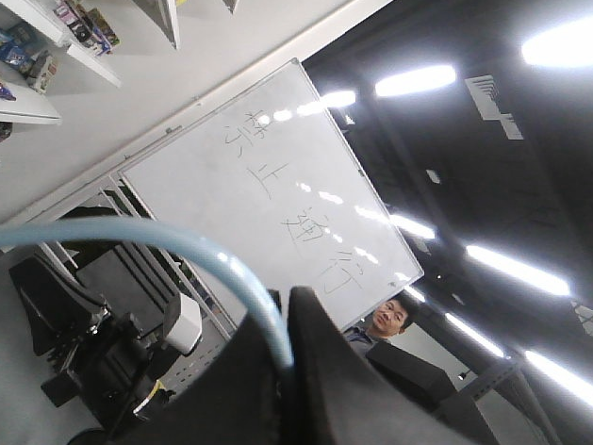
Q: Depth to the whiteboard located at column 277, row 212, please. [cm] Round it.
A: The camera is 203 centimeters from the whiteboard located at column 277, row 212.
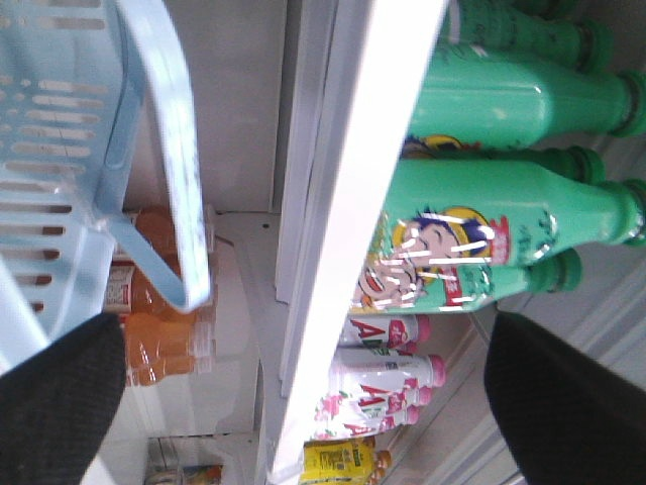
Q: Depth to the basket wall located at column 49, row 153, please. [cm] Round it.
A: The camera is 35 centimeters from the basket wall located at column 49, row 153.
